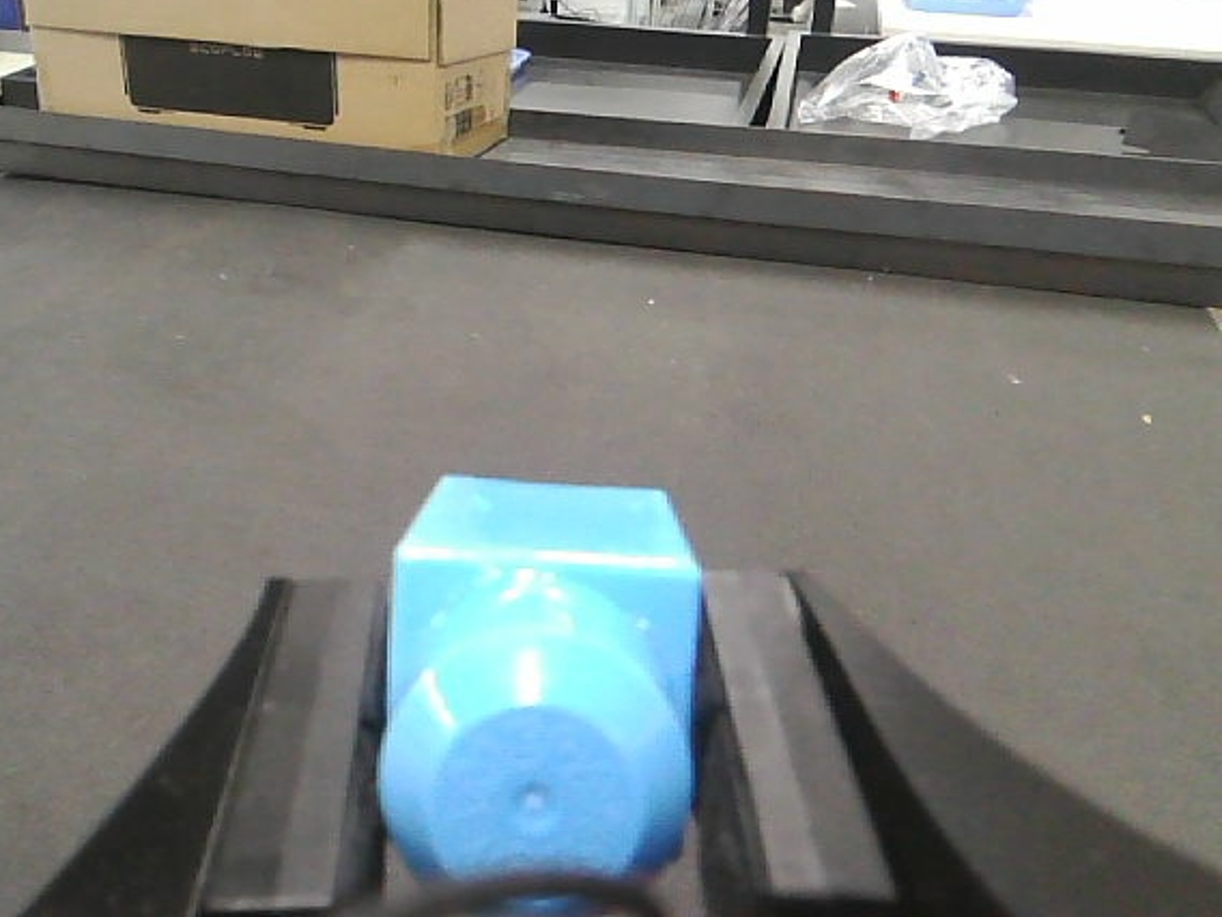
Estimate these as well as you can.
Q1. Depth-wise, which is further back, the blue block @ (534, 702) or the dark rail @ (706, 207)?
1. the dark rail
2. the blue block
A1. 1.

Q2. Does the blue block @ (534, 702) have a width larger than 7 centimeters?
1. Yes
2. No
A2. 2.

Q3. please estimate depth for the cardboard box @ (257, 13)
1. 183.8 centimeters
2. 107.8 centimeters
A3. 2.

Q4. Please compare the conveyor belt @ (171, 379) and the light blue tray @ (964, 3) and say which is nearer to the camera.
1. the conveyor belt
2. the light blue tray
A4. 1.

